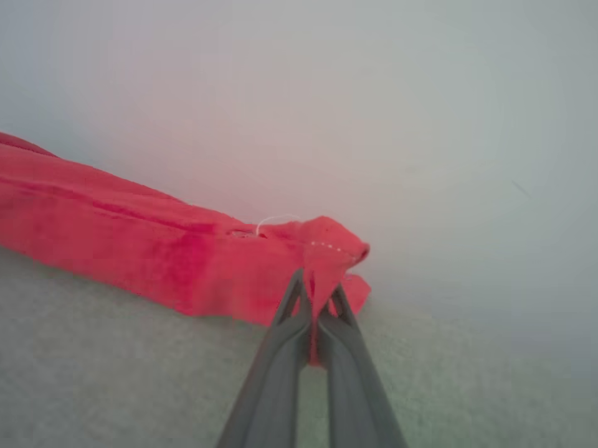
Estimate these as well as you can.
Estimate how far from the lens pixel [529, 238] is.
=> The camera is 9.4 inches from pixel [529, 238].
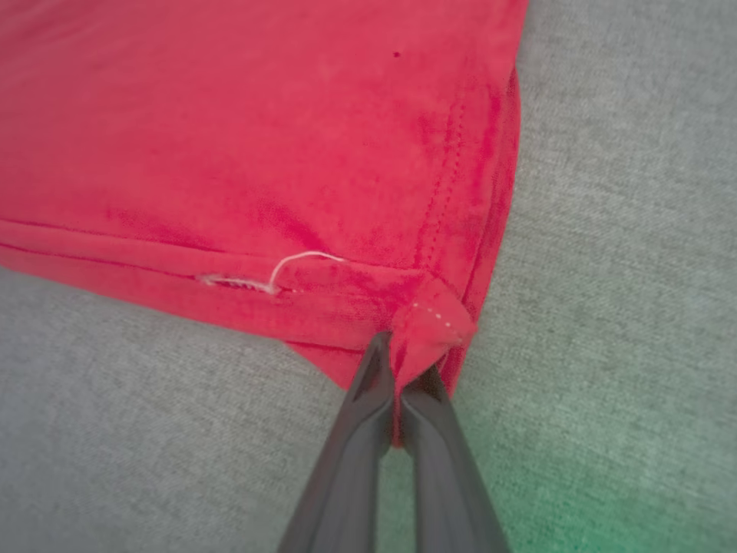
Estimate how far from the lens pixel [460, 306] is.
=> The camera is 3.5 inches from pixel [460, 306].
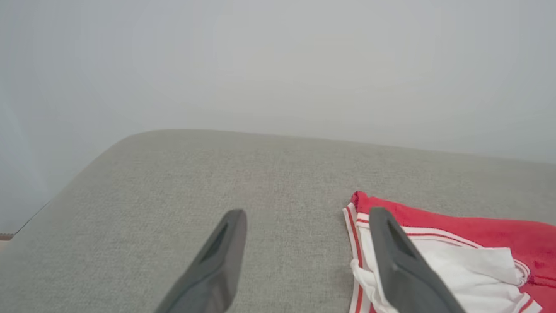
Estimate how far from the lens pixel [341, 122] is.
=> The camera is 25.3 inches from pixel [341, 122].
